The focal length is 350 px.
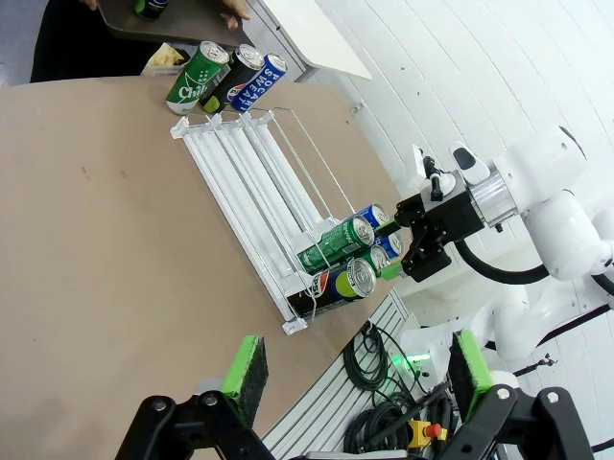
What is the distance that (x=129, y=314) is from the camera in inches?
14.23

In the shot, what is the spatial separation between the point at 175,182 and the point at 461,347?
0.46 meters

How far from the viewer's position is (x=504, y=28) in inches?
54.57

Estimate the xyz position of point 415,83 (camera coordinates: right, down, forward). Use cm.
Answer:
(61.7, -84.9, 177.2)

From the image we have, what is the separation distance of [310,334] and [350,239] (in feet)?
0.57

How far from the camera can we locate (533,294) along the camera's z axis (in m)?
1.74

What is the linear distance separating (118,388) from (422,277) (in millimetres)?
407

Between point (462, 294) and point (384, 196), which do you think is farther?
point (462, 294)

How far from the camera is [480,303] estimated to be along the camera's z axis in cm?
191.6

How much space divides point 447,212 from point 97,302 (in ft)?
1.47

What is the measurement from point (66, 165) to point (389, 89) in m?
1.86

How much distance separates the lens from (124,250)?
0.39 meters

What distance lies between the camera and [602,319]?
1.40 meters

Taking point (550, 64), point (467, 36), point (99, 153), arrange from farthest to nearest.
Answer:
point (467, 36) → point (550, 64) → point (99, 153)

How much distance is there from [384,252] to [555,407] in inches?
18.40

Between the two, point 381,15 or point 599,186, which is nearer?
point 599,186

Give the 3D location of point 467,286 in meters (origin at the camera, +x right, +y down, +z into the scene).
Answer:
(0.975, 0.315, 1.938)

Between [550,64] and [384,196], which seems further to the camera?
[550,64]

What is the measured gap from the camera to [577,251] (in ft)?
1.17

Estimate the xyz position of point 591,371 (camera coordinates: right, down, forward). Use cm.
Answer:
(174.1, 83.9, 147.9)

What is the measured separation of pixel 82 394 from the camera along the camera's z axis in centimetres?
28.3

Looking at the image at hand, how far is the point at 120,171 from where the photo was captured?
1.384 feet

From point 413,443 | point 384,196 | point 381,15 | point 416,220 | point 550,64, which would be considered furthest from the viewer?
point 381,15
